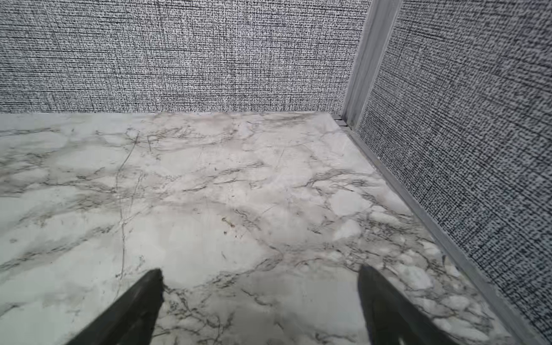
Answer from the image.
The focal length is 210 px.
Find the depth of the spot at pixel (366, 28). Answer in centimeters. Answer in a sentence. In camera coordinates, the spot at pixel (366, 28) has a depth of 43.5 cm.
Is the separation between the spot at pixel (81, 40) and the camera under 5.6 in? No
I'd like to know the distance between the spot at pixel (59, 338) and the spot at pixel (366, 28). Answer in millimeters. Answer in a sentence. The estimated distance from the spot at pixel (366, 28) to the spot at pixel (59, 338) is 594 mm.
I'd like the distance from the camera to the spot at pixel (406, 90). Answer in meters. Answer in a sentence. The spot at pixel (406, 90) sits 0.381 m from the camera.
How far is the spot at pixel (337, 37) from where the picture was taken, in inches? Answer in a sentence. The z-distance from the camera to the spot at pixel (337, 37) is 17.2 in.
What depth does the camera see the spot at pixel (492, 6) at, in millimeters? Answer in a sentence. Looking through the camera, the spot at pixel (492, 6) is about 265 mm away.
